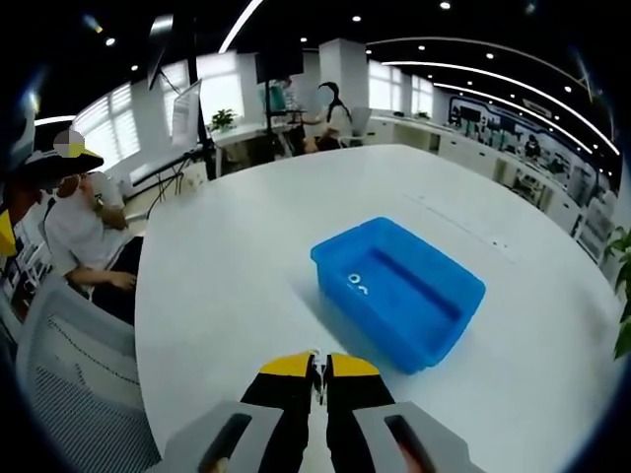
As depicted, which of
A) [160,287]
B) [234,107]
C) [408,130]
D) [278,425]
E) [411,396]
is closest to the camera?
[278,425]

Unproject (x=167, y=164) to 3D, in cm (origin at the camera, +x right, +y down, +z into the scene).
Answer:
(-45.6, -27.0, 46.8)

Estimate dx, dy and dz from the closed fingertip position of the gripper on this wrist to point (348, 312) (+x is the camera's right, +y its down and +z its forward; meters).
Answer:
(0.028, 0.000, 0.082)

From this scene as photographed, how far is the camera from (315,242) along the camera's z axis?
0.312m

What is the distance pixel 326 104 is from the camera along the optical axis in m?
1.685

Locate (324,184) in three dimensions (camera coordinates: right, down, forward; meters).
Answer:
(0.018, -0.163, 0.481)

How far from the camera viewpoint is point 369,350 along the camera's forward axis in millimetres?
183

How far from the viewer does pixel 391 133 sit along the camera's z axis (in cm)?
251.2

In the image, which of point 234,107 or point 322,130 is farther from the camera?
point 234,107

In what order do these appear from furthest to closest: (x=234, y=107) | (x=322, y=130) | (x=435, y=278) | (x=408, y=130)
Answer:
(x=234, y=107), (x=408, y=130), (x=322, y=130), (x=435, y=278)

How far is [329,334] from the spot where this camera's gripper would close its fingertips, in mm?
76

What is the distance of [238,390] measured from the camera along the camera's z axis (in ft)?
0.495

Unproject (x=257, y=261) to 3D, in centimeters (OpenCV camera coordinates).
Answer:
(-8.3, 1.2, 28.3)

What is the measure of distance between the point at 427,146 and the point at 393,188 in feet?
11.499

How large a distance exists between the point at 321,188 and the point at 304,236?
0.607 feet

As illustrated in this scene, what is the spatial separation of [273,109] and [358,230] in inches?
66.26

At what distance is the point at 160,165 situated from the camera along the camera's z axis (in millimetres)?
469

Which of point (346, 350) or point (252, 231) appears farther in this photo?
point (252, 231)

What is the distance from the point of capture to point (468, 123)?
326.2cm

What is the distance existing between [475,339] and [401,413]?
20.2 cm

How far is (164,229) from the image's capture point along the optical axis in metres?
0.371

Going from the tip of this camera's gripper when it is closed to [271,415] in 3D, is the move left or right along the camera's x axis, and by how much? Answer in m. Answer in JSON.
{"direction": "left", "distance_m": 0.019}

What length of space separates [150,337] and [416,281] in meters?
0.345

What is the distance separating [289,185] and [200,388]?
45.3 cm

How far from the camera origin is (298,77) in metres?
3.253

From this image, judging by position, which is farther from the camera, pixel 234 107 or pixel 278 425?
pixel 234 107

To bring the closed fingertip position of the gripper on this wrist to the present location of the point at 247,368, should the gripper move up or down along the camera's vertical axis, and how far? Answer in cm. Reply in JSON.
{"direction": "down", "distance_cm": 4.8}
